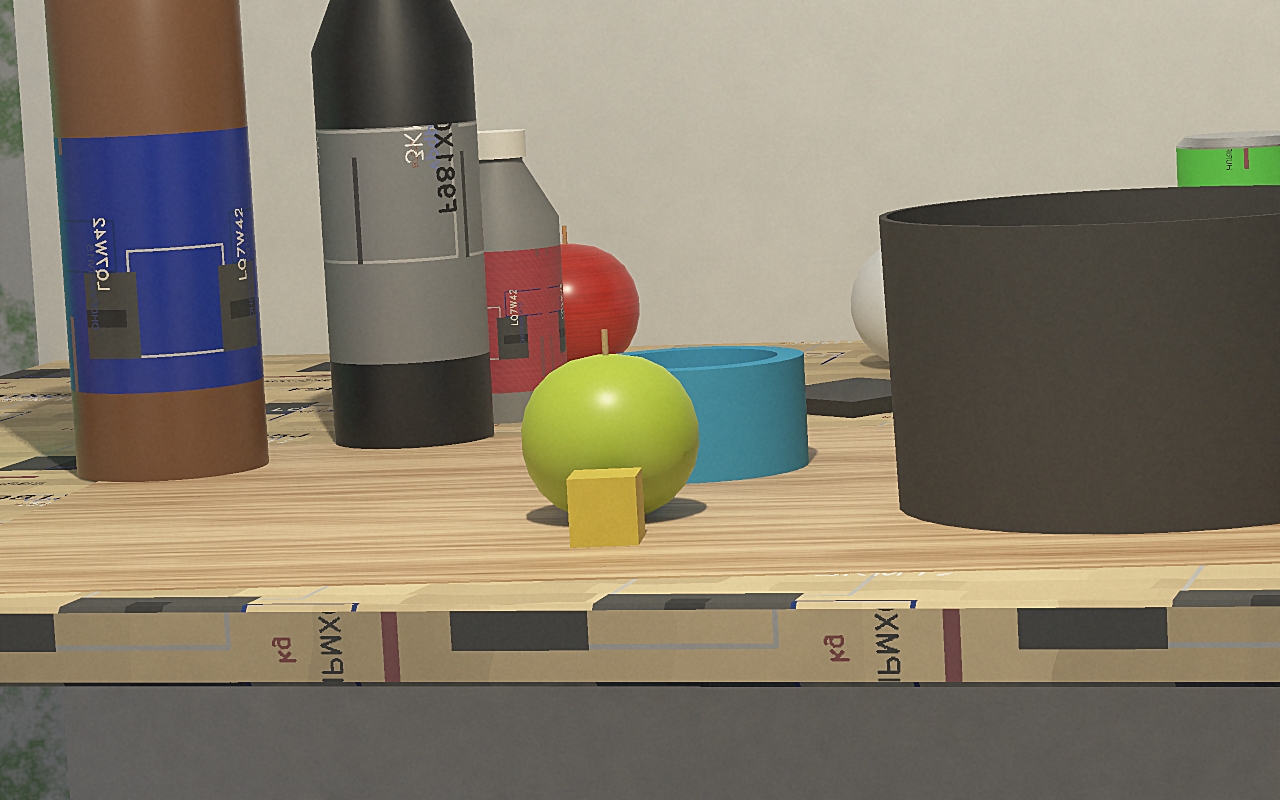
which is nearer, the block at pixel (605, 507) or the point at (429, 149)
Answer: The block at pixel (605, 507).
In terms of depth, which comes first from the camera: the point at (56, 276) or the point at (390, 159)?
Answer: The point at (390, 159).
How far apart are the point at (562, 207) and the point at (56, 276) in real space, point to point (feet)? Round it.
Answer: Approximately 1 foot.
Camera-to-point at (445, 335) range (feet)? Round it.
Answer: Approximately 6 feet.
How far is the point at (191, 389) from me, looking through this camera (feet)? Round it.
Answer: Approximately 6 feet.
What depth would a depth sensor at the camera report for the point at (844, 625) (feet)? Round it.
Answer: Approximately 4 feet.
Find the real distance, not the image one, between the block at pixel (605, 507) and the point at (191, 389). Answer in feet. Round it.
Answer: Approximately 1 foot.
